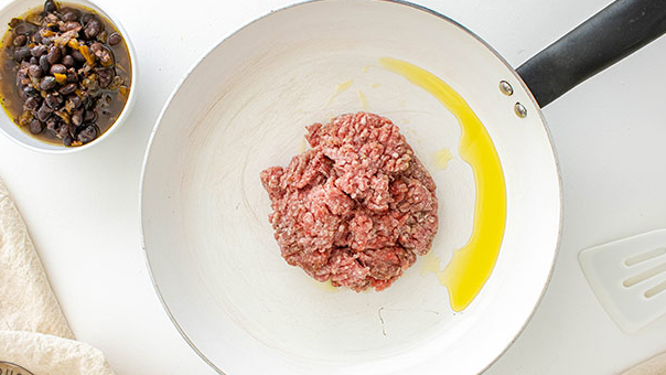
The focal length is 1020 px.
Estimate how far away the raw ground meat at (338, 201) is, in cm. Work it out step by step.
Endpoints: (357, 112), (357, 292)
Physical span: about 12.6 cm
Span in pixels = 292 - 112 = 180 px
Distance from the camera = focal length * physical span / span in pixels = 1020 * 12.6 / 180 = 71.4 cm
